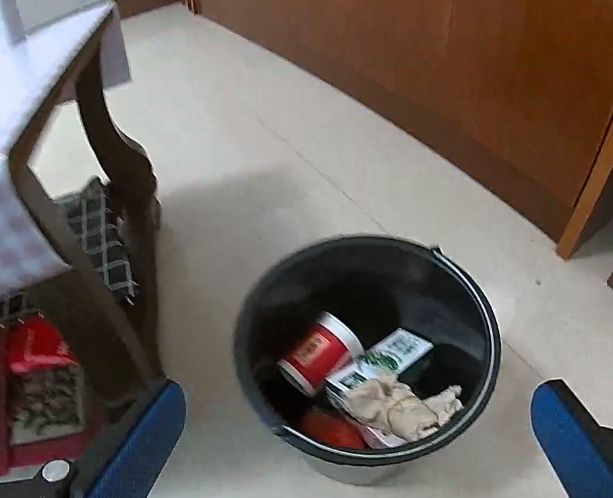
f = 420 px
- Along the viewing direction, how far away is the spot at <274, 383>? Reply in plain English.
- In camera coordinates, the spot at <274, 383> has a depth of 42.9cm.
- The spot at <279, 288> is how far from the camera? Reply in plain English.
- The spot at <279, 288> is at a depth of 41.9cm.
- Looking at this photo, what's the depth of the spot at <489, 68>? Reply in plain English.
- From where the picture was taken, the spot at <489, 68> is about 68.7cm away.
